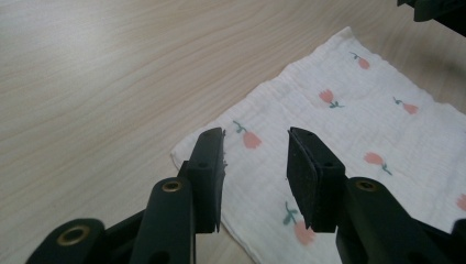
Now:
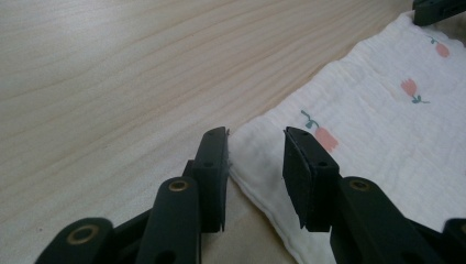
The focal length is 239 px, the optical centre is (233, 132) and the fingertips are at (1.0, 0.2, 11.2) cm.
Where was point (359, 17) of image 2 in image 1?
[293, 43]
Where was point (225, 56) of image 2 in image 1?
[180, 85]
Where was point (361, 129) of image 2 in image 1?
[280, 131]
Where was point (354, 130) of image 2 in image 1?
[275, 132]
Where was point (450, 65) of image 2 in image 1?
[368, 75]
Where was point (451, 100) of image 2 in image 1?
[363, 103]
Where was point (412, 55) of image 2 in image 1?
[335, 70]
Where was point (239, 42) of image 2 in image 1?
[191, 73]
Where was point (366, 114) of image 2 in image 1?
[287, 120]
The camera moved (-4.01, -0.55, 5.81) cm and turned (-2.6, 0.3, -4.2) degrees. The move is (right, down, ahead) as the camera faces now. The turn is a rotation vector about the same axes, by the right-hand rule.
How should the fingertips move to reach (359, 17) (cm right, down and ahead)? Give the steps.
Same point in image 1: (293, 43)
Lens distortion: small
Corrected for the turn = (293, 43) rotated by (2.6, -0.3, 4.2) degrees = (300, 35)
Parallax in x = 300 − 359 = -59 px
Pixels from centre = 300 − 233 = 67 px
Depth = (focal length × move right − pixels from centre × move ahead) / parallax = (239 × (-4.01) − 67 × 5.81) / (-59) = (-958.39 − 389.27) / (-59) = -1347.66 / (-59) = 22.8 cm
Right of the camera ≈ 12.2 cm
Down from the camera ≈ -11.1 cm
From the fingertips = (right, down, depth) − fingertips = (12.2, -11.1, 22.8) − (1.0, 0.2, 11.2) = (11.2, -11.3, 11.6) cm
Between the fingers? no
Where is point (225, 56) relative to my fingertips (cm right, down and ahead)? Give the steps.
Same point in image 1: (180, 85)
Lens distortion: small
Corrected for the turn = (180, 85) rotated by (2.6, -0.3, 4.2) degrees = (182, 70)
Parallax in x = 182 − 225 = -43 px
Pixels from centre = 182 − 233 = -51 px
Depth = (focal length × move right − pixels from centre × move ahead) / parallax = (239 × (-4.01) − (-51) × 5.81) / (-43) = (-958.39 − (-296.31)) / (-43) = -662.08 / (-43) = 15.4 cm
Right of the camera = (x − centre x) × depth / focal length = (225 − 233) × 15.4 / 239 = -0.5 cm
Down from the camera = (y − centre y) × depth / focal length = (56 − 132) × 15.4 / 239 = -4.9 cm
From the fingertips = (right, down, depth) − fingertips = (-0.5, -4.9, 15.4) − (1.0, 0.2, 11.2) = (-1.5, -5.1, 4.2) cm
Between the fingers? no
